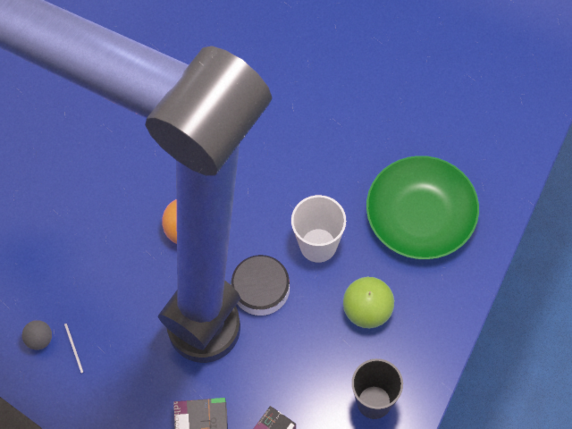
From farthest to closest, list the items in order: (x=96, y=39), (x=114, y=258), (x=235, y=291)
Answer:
(x=114, y=258) → (x=235, y=291) → (x=96, y=39)

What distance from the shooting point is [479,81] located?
6.847 ft

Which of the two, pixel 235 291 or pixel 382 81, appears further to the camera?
pixel 382 81

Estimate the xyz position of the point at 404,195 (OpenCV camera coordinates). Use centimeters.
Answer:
(18.0, -2.9, 200.9)

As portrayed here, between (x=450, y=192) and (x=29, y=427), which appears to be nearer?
(x=29, y=427)

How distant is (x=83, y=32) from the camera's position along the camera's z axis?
1260mm

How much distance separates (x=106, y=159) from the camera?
6.713 ft

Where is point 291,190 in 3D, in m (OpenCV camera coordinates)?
(0.009, -0.036, 2.020)

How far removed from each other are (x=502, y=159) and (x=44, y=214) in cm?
70.6

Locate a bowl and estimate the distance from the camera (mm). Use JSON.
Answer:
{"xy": [423, 207], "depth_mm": 2001}

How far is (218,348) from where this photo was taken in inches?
74.36

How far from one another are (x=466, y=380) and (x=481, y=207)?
65.8cm

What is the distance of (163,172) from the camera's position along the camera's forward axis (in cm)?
203.5

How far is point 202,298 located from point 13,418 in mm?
385

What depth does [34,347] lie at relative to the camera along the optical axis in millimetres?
1901

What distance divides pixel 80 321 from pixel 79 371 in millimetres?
77

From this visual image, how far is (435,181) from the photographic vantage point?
6.599 feet

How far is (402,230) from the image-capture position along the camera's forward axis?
78.24 inches
